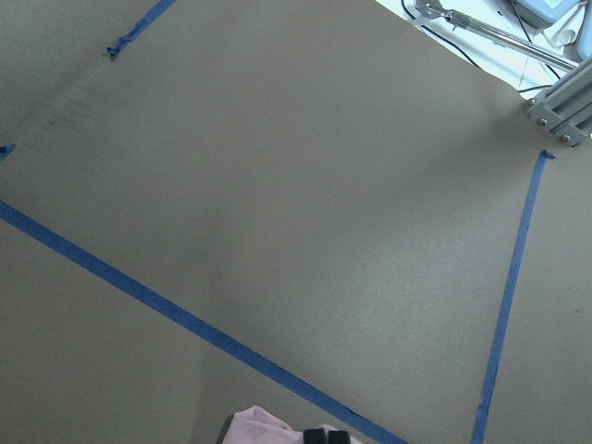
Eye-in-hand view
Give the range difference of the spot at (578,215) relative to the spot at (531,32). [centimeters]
Approximately -28.8 cm
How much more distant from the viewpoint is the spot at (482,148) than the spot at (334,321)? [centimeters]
Approximately 12.1 cm
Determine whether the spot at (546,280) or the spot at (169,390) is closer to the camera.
The spot at (169,390)
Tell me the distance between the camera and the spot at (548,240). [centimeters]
Approximately 42.4 cm
